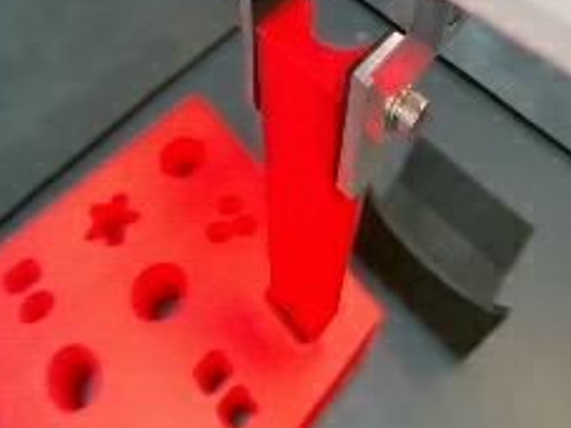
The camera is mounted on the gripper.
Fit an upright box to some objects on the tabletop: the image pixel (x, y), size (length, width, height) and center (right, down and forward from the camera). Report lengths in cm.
black curved block: [437, 236], [11.4, 10.9, 6.3], [13.6, 0.9, 33.5] cm

